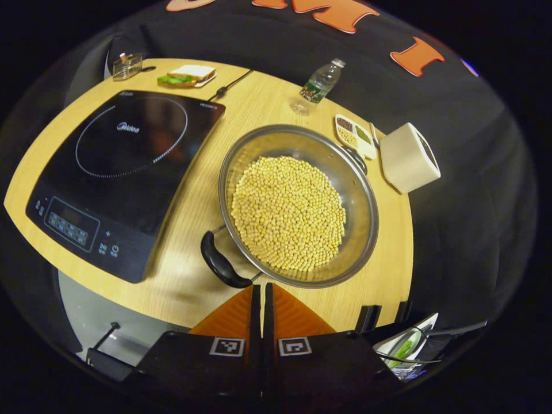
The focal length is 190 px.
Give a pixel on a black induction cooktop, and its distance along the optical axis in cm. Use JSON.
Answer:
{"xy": [122, 173], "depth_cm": 14.3}

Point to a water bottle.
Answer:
(318,86)

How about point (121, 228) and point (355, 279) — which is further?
point (355, 279)

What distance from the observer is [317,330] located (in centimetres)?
7.5

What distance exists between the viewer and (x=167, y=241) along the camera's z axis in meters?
0.173

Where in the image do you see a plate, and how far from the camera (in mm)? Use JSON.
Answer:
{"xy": [206, 81], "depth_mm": 293}

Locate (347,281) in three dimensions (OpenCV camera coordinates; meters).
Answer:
(0.113, 0.129, 0.248)

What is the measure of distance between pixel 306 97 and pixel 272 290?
37.7 centimetres

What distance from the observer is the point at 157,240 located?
0.143 metres

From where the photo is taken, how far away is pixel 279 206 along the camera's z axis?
0.759 feet

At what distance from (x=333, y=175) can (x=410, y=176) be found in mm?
205

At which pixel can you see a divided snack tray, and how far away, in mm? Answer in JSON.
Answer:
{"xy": [354, 135], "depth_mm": 361}

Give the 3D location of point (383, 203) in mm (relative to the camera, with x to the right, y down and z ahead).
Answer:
(226, -8, 340)

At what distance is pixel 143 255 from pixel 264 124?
296 mm

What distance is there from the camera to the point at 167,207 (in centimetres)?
15.4

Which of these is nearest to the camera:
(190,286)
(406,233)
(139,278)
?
(139,278)

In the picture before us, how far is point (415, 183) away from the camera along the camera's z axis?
12.51 inches

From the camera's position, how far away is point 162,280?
0.505ft

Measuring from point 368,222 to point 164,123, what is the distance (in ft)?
1.027

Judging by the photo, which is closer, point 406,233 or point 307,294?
point 307,294

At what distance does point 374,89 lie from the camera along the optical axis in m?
0.406

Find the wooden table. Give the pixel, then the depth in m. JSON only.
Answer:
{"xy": [191, 269], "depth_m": 0.172}

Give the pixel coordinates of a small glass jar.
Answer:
[127, 65]
